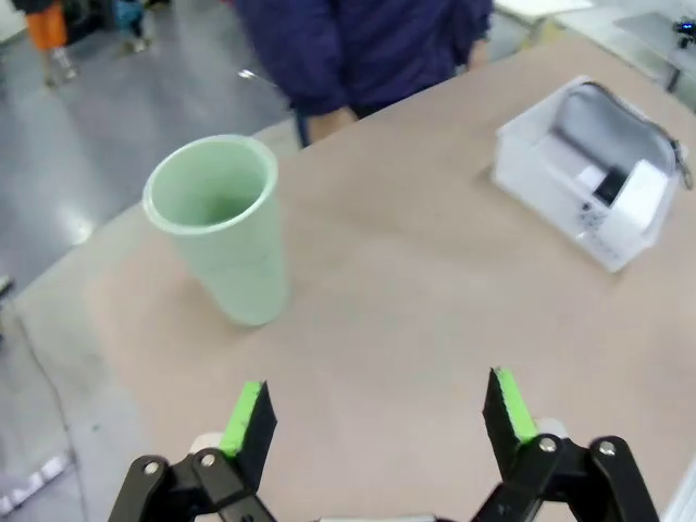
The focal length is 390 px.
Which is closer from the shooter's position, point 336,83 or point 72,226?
point 336,83

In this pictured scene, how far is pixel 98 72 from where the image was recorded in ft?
6.985

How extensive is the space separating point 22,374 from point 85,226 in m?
0.675

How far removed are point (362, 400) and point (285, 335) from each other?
0.301 feet

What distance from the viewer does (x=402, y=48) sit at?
523mm

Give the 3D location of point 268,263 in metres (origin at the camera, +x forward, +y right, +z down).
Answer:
(0.284, -0.059, -0.002)

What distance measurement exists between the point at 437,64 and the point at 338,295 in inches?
17.50

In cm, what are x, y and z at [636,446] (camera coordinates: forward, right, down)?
(28.6, 28.5, 17.8)

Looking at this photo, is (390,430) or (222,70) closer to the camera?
(390,430)

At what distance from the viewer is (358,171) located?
1.525 ft

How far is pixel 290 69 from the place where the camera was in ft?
1.571

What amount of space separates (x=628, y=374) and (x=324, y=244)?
0.352m

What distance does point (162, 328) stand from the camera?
35.3cm

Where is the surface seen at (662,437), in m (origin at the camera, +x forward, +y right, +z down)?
(0.286, 0.326, 0.177)

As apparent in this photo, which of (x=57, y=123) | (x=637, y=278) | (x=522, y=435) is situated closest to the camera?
(x=522, y=435)

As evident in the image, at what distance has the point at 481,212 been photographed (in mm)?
433

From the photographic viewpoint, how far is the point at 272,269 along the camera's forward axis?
0.974 feet

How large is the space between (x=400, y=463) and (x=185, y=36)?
2952 mm

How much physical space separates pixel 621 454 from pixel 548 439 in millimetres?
21

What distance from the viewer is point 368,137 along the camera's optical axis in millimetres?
499

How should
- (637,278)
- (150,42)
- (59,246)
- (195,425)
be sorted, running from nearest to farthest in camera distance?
(195,425)
(637,278)
(59,246)
(150,42)

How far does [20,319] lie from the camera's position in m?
1.199

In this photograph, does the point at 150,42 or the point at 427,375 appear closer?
the point at 427,375
